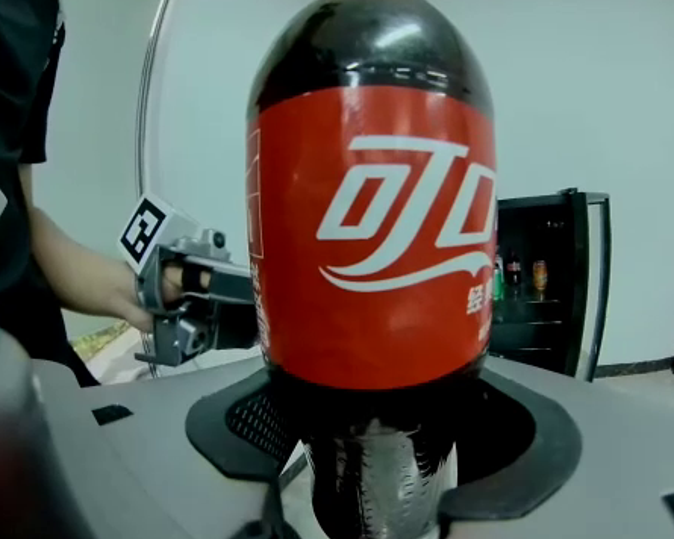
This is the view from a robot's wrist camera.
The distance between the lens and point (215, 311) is 21.2 cm.
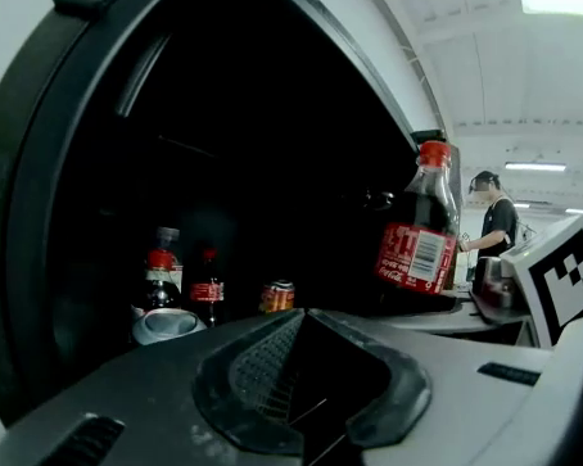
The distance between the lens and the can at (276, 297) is 33.6 cm.
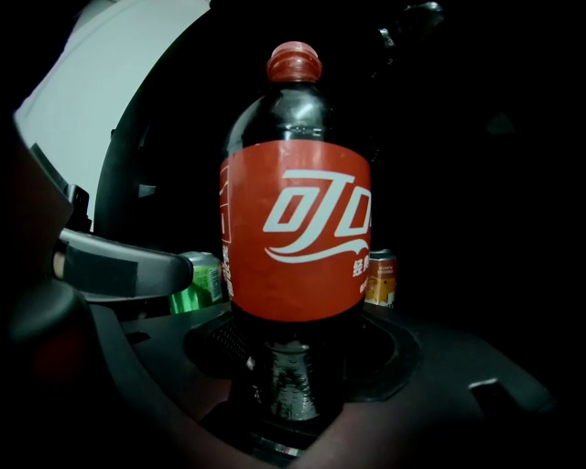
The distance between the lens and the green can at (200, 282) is 10.2 cm.
